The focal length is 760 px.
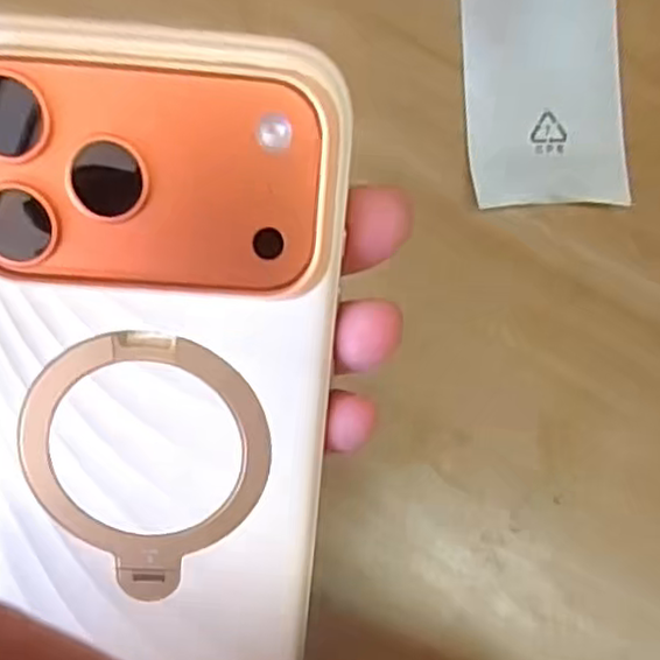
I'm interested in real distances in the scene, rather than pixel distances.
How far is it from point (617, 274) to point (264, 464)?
167 mm

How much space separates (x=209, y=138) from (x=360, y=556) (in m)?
0.152

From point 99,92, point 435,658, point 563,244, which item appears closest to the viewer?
point 99,92

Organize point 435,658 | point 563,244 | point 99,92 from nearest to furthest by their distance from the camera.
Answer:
1. point 99,92
2. point 435,658
3. point 563,244

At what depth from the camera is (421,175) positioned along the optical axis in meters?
0.278

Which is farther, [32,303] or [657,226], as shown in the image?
[657,226]

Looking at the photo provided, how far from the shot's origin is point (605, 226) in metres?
0.283

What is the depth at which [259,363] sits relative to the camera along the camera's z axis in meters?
0.162

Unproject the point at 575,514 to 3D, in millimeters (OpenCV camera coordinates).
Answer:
(86, 65, 262)

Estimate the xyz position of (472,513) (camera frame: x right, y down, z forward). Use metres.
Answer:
(0.049, 0.064, 0.258)

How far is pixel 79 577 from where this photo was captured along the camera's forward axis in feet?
0.561

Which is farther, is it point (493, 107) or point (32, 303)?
point (493, 107)

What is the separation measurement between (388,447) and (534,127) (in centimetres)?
12.4

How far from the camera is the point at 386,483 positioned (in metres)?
0.259

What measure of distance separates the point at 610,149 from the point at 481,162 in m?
0.046

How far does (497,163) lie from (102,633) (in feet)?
0.669

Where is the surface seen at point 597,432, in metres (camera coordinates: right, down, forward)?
(0.093, 0.037, 0.267)

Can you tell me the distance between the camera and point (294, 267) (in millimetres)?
158

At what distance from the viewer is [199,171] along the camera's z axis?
6.05 inches

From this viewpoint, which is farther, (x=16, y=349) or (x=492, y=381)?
(x=492, y=381)

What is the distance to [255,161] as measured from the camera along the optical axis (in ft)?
0.507

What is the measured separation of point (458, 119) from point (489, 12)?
3.9 cm

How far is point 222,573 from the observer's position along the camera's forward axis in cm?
17.6
